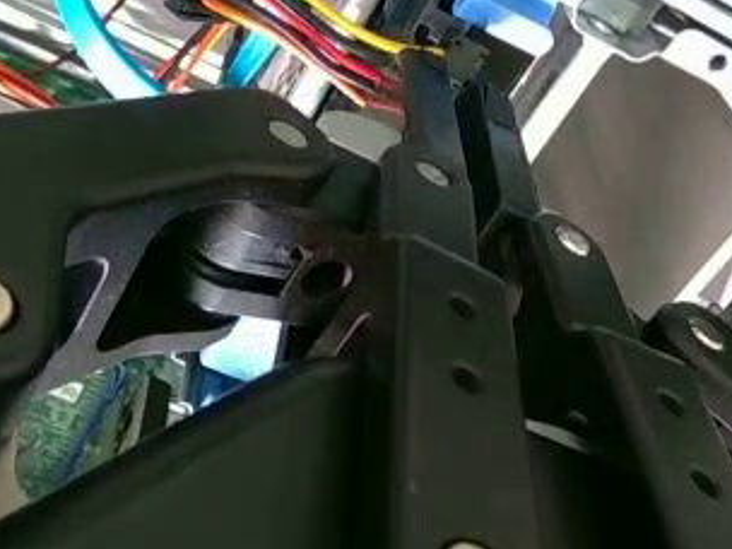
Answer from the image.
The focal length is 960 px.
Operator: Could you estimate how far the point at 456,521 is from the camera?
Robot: roughly 0.071 m
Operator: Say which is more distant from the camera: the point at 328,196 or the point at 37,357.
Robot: the point at 328,196
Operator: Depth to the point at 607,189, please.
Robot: roughly 0.266 m
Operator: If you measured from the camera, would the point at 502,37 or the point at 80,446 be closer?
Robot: the point at 502,37
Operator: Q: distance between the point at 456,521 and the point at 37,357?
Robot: roughly 0.033 m
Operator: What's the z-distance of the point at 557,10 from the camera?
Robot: roughly 0.160 m
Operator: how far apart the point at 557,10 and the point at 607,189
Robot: roughly 0.114 m
